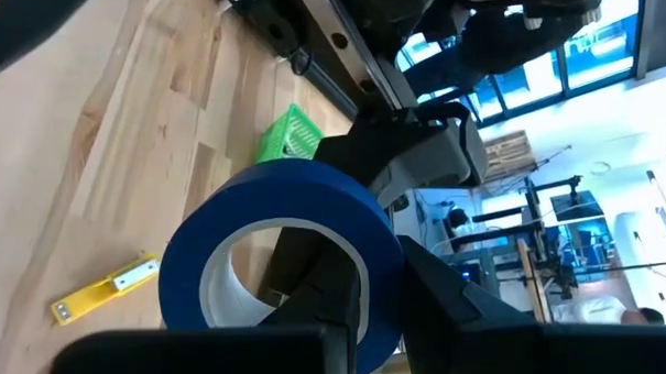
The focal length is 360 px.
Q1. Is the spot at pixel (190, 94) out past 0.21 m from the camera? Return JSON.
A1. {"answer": true}

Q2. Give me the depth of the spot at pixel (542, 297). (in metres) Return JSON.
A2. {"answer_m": 2.637}

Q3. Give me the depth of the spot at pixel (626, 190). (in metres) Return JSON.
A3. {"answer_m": 3.751}

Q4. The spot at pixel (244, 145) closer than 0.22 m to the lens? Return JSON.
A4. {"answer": false}

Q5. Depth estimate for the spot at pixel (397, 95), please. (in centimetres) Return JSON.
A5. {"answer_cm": 14.5}

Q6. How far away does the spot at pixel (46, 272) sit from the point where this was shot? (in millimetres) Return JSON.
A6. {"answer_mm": 241}

